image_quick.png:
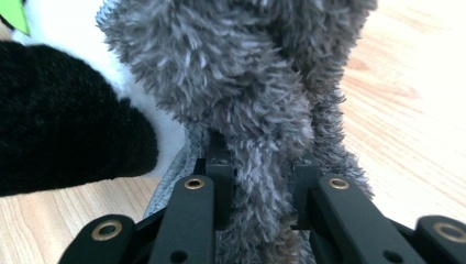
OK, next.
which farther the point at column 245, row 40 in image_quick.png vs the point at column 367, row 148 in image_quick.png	point at column 367, row 148 in image_quick.png
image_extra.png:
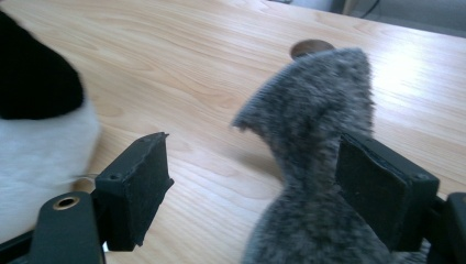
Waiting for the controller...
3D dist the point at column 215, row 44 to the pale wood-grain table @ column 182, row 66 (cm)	5.2
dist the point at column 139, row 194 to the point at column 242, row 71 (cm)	20.5
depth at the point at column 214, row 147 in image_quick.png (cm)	8.3
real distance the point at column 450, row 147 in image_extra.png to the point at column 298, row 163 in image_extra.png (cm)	12.6
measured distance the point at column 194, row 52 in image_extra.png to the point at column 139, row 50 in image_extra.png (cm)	7.2
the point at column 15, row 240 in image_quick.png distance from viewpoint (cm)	15.1
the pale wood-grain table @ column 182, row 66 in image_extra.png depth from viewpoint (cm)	26.9
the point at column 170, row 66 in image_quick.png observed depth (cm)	6.7
